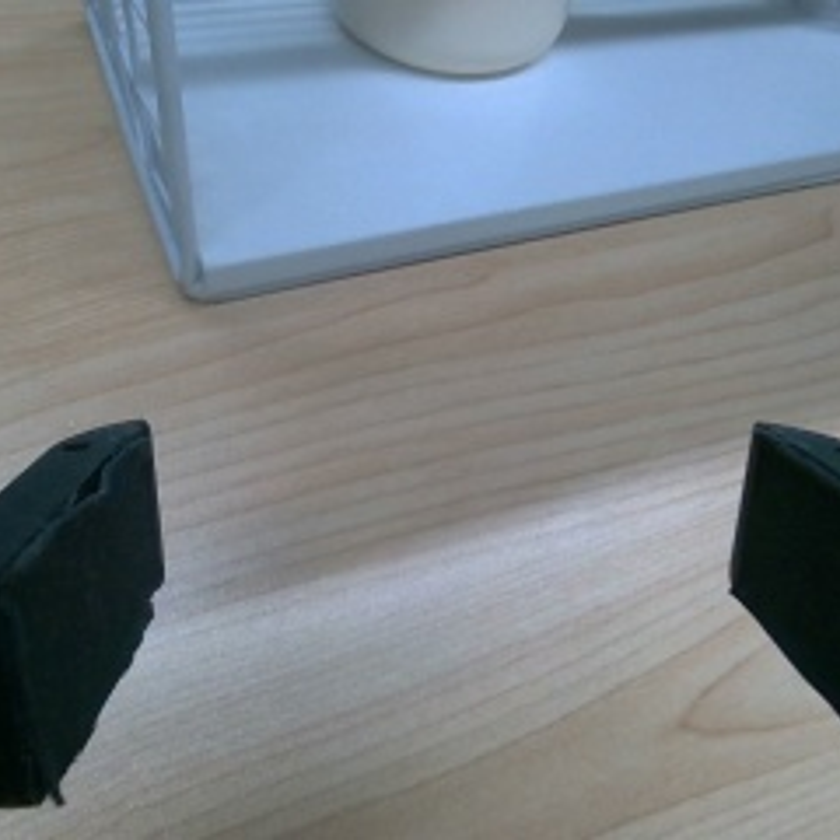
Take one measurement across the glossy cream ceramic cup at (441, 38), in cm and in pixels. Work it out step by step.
Actual span ≈ 6.8 cm
Opposite edges: (355, 38), (554, 38)
Apparent span = 554 − 355 = 199 px
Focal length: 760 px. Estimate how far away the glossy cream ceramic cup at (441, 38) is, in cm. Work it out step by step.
Depth = focal length × actual span ÷ apparent span = 760 × 6.8 ÷ 199 = 26.0 cm
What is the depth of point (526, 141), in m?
0.24
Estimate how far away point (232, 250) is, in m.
0.20
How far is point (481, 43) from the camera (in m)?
0.25
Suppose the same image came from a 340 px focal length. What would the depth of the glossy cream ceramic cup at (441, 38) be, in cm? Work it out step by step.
Depth = focal length × actual span ÷ apparent span = 340 × 6.8 ÷ 199 = 11.6 cm
